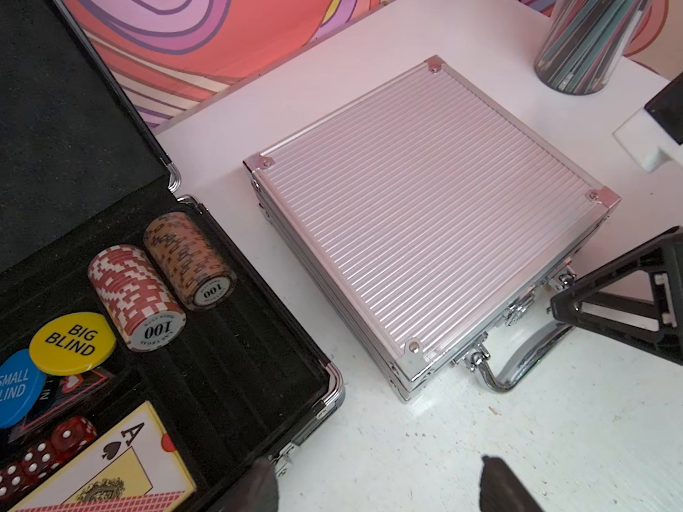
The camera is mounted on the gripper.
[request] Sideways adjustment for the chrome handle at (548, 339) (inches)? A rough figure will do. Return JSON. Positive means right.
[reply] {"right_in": 5}
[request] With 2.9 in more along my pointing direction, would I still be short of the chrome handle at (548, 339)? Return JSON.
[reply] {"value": true}
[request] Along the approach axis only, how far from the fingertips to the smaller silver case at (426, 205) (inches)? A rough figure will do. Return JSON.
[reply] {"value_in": 8}
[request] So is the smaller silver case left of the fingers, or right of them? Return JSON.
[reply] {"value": "right"}
